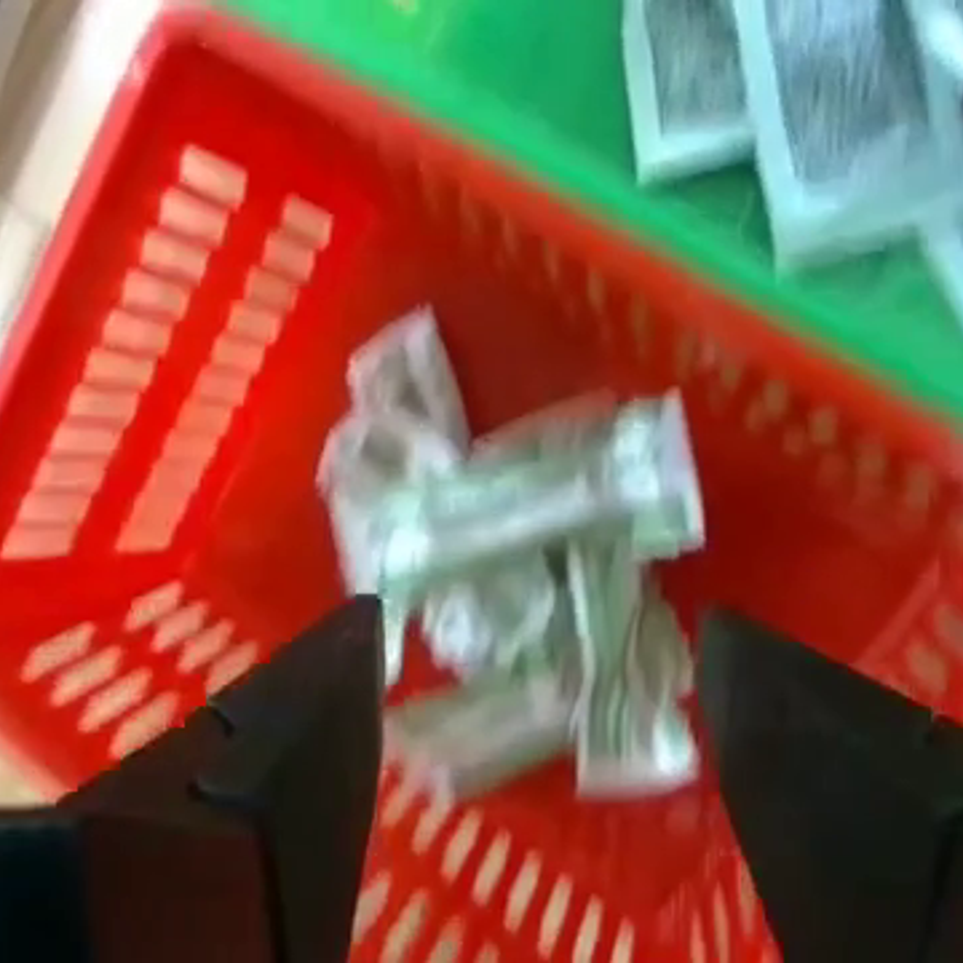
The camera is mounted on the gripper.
The distance from the fingertips to the red basket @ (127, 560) is ten centimetres.
